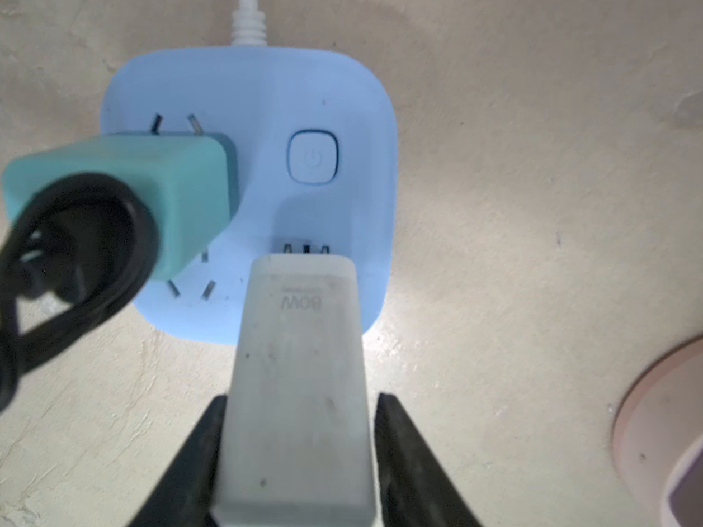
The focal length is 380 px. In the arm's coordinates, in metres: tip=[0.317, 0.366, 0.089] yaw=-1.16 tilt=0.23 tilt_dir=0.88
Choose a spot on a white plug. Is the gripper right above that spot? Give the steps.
White plug: at (296, 493)
Spot straight below the gripper: (326, 287)
Gap right in the picture ≈ 0.000 m
Gap up in the picture ≈ 0.013 m (measured in the arm's xy plane; from this camera angle, the point appears below the landing spot)
Picture right, in the arm's axes = (cos(yaw), sin(yaw)) = (cos(-1.16), sin(-1.16)) = (0.399, -0.917)
Picture up, in the arm's axes = (-sin(yaw), cos(yaw)) = (0.917, 0.399)
Move = gap right · picture right + gap up · picture up = 0.000 · (0.399, -0.917) + 0.013 · (0.917, 0.399) = (0.012, 0.005) m
New position = tip + move = (0.317, 0.366) + (0.012, 0.005) = (0.329, 0.371) m
Length of the move = √(0.012² + 0.005²) = 0.013 m
Lined up (within 0.02 m)? 0.013 < 0.02, so yes
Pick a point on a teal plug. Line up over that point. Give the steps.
Teal plug: at (176, 171)
Spot straight below the gripper: (326, 287)
Gap right in the picture ≈ -0.029 m
Gap up in the picture ≈ 0.059 m
Picture right, in the arm's axes = (cos(yaw), sin(yaw)) = (cos(-1.16), sin(-1.16)) = (0.399, -0.917)
Picture up, in the arm's axes = (-sin(yaw), cos(yaw)) = (0.917, 0.399)
Move = gap right · picture right + gap up · picture up = -0.029 · (0.399, -0.917) + 0.059 · (0.917, 0.399) = (0.043, 0.050) m
New position = tip + move = (0.317, 0.366) + (0.043, 0.050) = (0.360, 0.416) m
Length of the move = √(0.043² + 0.050²) = 0.066 m
Lined up before the move (within 0.02 m)? 0.066 ≥ 0.02, so no
